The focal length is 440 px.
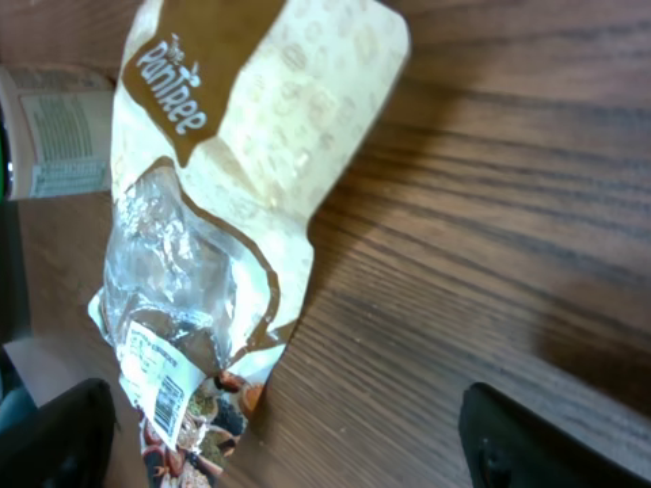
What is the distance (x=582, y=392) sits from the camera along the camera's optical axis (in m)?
0.103

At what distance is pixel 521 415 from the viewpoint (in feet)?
0.256

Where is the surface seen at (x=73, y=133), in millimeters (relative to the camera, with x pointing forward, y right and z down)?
(210, -126, -55)

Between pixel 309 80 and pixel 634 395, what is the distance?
3.72 inches

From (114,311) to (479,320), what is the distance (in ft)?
0.529

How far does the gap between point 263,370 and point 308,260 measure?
0.067 meters

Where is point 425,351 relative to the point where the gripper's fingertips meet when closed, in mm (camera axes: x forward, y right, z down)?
(34, 36, -4)

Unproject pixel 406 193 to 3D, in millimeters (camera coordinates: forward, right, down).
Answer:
(124, 22, -14)

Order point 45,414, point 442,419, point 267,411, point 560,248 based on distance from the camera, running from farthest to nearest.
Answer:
1. point 267,411
2. point 442,419
3. point 560,248
4. point 45,414

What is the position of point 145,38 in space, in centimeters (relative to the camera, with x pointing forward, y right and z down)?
(14.2, -6.0, -6.9)

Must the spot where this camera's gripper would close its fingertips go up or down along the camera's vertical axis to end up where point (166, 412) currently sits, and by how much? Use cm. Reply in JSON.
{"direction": "down", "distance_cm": 3.6}

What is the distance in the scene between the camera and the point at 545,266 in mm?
103

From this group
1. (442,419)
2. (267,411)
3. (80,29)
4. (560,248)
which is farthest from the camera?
(80,29)

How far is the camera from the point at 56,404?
74 mm

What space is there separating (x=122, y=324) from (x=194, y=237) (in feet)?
0.225

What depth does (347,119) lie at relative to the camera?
9.1cm

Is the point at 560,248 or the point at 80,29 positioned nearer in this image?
the point at 560,248

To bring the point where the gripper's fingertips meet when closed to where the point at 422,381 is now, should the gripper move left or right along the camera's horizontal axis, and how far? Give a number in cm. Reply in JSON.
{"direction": "right", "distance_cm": 3.6}

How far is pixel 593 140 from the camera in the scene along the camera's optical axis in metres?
0.093

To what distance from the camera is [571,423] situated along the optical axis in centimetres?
10.5

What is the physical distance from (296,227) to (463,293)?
0.047 meters

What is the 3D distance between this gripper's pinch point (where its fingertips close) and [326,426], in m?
0.076

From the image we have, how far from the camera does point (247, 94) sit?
107mm

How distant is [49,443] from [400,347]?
94mm

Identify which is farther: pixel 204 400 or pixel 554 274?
pixel 204 400

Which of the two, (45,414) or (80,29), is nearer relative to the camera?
(45,414)

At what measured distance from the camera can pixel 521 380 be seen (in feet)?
0.366
